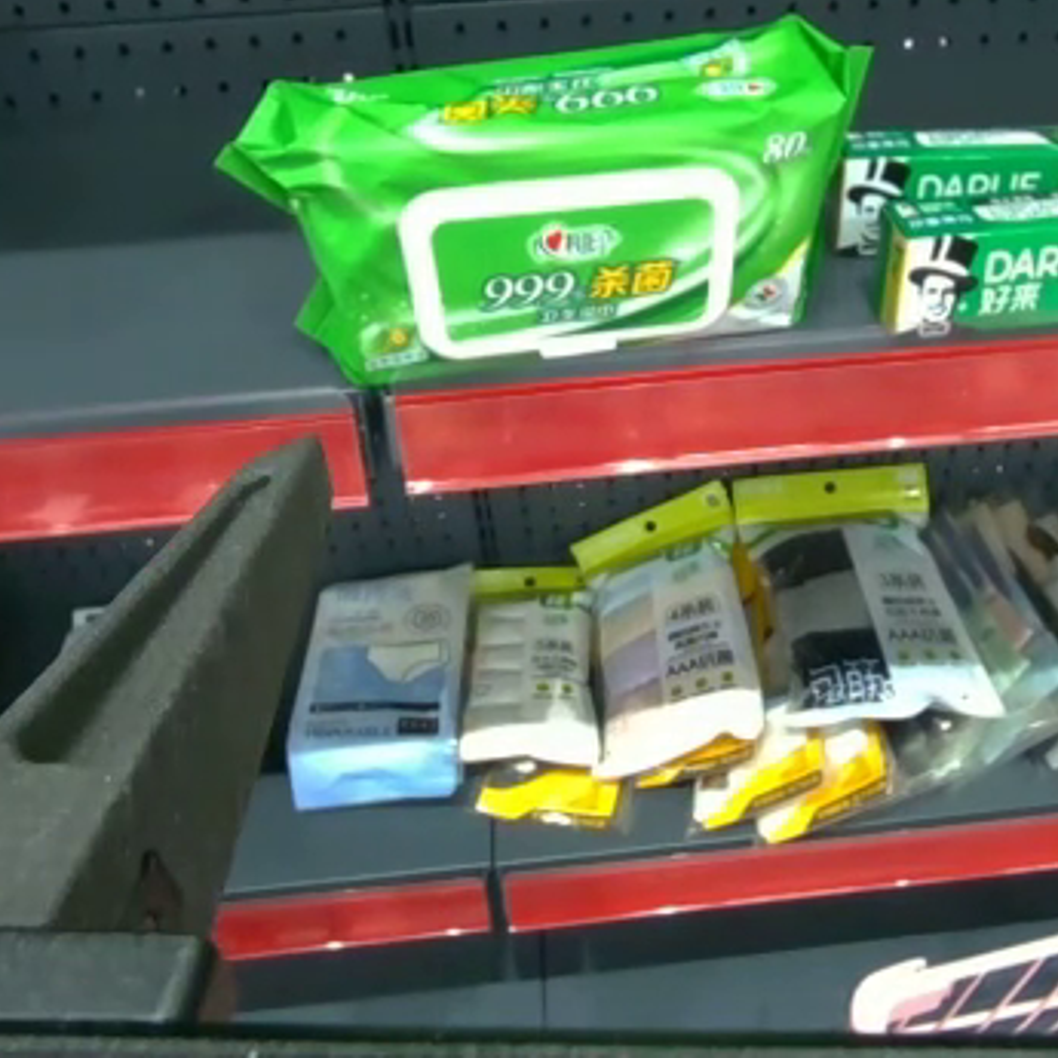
the green wipes pack grip opening (m): 0.10
the green wipes pack span (m): 0.18
